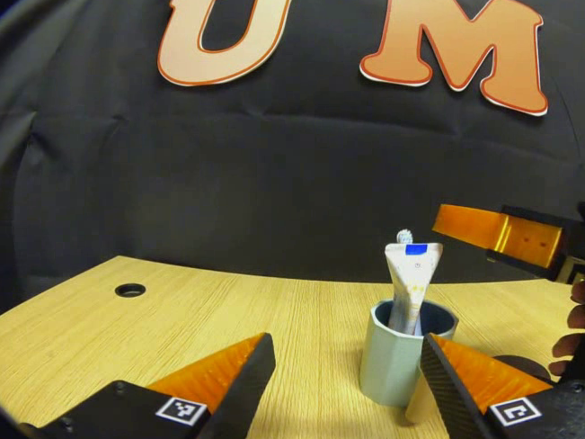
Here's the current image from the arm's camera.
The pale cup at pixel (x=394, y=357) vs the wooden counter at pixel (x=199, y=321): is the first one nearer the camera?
yep

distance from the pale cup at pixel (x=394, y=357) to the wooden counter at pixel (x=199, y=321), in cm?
approx. 29.6 centimetres

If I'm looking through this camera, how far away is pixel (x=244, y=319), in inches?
approx. 16.4 inches

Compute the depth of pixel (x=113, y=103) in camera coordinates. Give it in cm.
approx. 50.7 centimetres

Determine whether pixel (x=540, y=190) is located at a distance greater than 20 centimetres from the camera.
yep

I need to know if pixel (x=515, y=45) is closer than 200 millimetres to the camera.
nope

